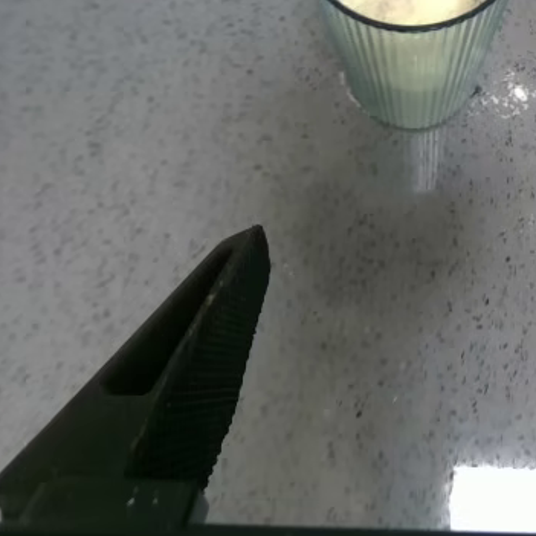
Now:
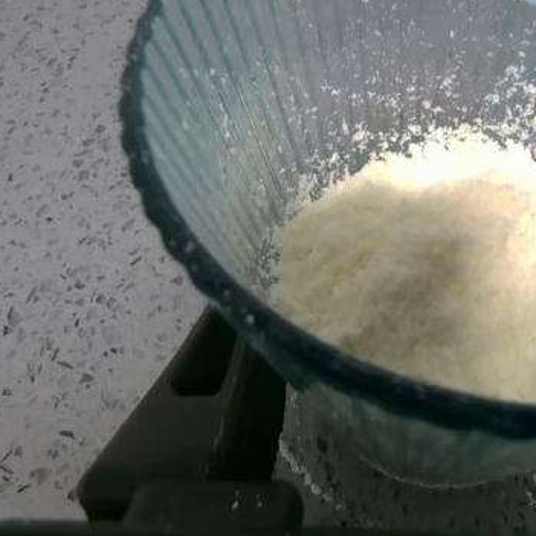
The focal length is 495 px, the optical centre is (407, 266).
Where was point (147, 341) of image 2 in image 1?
[275, 51]
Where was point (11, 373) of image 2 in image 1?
[212, 71]
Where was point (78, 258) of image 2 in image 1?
[225, 9]
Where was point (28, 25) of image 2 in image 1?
out of view
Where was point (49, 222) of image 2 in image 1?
out of view
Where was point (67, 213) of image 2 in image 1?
out of view
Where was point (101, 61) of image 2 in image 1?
out of view
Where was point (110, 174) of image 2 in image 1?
out of view
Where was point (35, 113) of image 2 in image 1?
out of view
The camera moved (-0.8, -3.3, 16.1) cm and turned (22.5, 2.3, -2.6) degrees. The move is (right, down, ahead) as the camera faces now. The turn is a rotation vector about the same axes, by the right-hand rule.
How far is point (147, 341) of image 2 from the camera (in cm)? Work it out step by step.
In image 1: (275, 51)
Lens distortion: small
Corrected for the turn = (275, 51) rotated by (-22.5, -2.3, 2.6) degrees = (270, 251)
Shift in x = 270 - 147 = 123 px
Pixels from centre = 270 - 407 = -137 px
Depth = (focal length · move right - pixels from centre · move ahead) / shift = (495 · (-0.8) - (-137) · 16.1) / 123 = (-396 - (-2205.7)) / 123 = 1809.7 / 123 = 14.7 cm
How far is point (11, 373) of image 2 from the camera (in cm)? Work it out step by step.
In image 1: (212, 71)
Lens distortion: too large to triangulate
Depth by eye ≈ 14.1 cm
